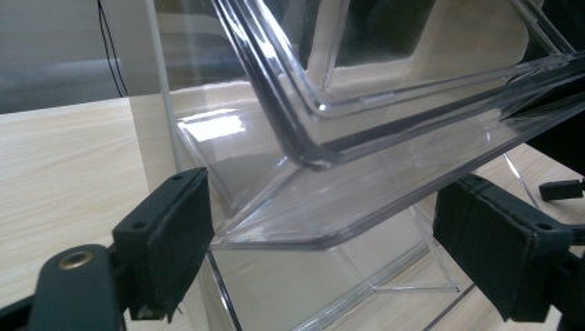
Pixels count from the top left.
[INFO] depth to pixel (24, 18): 1.089 metres
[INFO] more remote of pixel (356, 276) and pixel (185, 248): pixel (356, 276)
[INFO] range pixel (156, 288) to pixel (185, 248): 0.014 metres
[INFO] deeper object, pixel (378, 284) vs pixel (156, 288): pixel (378, 284)
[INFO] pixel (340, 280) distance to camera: 0.253 metres
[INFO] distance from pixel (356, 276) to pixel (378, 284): 0.020 metres
